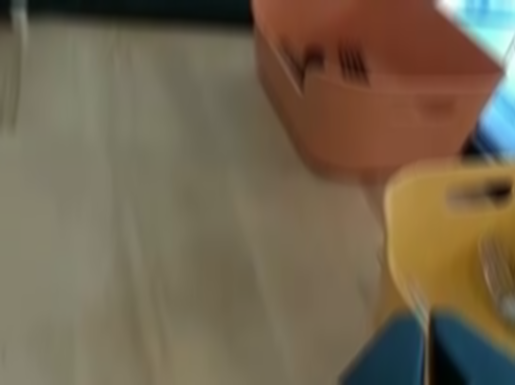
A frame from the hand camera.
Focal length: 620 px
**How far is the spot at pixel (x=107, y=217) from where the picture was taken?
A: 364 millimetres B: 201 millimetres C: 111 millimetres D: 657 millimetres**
A: 364 millimetres

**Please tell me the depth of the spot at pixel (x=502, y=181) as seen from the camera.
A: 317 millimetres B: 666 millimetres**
A: 317 millimetres

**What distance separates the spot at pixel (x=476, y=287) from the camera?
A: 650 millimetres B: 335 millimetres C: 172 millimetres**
B: 335 millimetres

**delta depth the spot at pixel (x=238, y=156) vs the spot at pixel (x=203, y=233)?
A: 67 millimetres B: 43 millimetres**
A: 67 millimetres

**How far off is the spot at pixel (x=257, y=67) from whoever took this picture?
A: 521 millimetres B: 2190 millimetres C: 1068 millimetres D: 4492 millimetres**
A: 521 millimetres

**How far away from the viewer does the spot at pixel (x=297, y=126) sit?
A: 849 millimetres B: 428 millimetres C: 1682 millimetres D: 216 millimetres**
B: 428 millimetres

